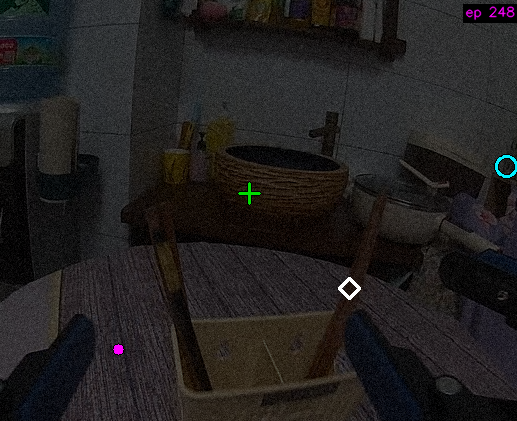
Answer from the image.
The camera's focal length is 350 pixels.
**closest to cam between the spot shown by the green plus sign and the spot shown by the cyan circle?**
spot shown by the green plus sign

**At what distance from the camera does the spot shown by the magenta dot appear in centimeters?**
37.5

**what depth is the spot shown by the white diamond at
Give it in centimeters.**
26.3

